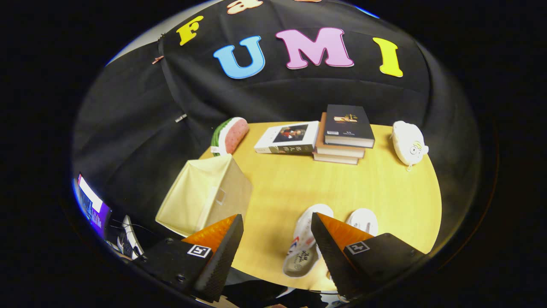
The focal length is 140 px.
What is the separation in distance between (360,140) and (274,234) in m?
0.401

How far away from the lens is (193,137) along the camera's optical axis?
1.069 meters

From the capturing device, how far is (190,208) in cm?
40.2

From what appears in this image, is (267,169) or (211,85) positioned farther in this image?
(211,85)

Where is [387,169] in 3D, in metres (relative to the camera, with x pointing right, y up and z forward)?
(0.382, -0.040, 0.377)

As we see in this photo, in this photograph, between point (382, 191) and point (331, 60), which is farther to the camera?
point (331, 60)

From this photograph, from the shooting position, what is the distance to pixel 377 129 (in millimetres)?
550

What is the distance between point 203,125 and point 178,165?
1.414 ft

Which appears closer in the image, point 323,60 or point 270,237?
point 270,237

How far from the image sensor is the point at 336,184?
405mm

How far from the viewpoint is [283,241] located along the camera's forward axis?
1.022 ft

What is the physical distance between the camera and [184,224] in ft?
1.162

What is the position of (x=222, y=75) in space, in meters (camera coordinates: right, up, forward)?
(-0.356, 0.627, 0.702)

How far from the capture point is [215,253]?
0.212 feet

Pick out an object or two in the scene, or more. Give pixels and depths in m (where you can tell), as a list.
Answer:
- white plush [409, 143]
- table [376, 192]: 0.333 m
- beige storage box [205, 194]: 0.470 m
- watermelon cushion [230, 136]: 0.658 m

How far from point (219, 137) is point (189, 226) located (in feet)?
1.555

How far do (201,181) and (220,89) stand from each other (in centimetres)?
71.7

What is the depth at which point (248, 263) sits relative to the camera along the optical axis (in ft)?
0.893
